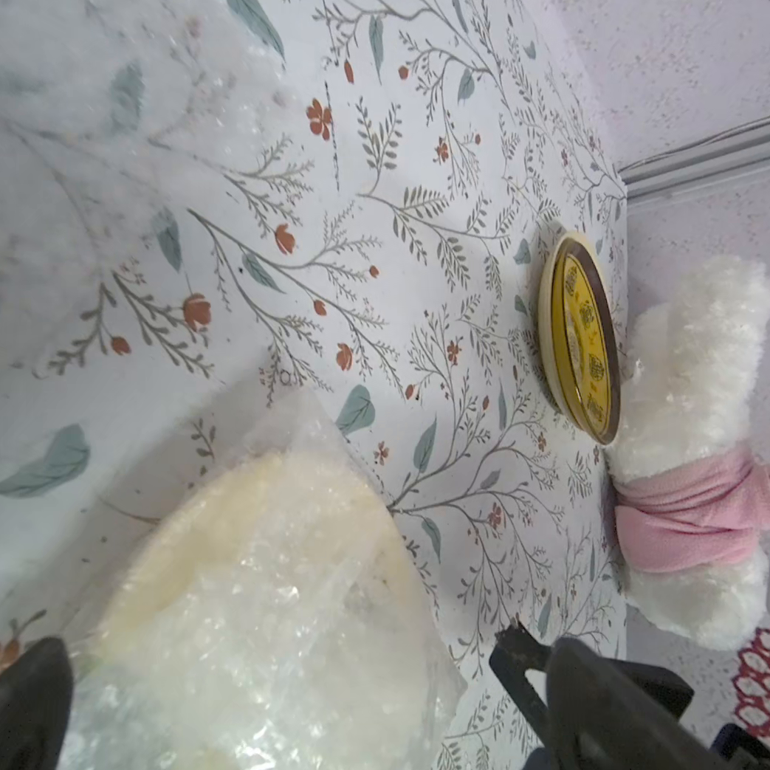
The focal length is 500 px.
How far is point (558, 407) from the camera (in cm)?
39.2
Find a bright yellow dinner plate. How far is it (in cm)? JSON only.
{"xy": [584, 337], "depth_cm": 41.4}
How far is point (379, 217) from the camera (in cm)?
23.9
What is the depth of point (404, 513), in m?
0.238
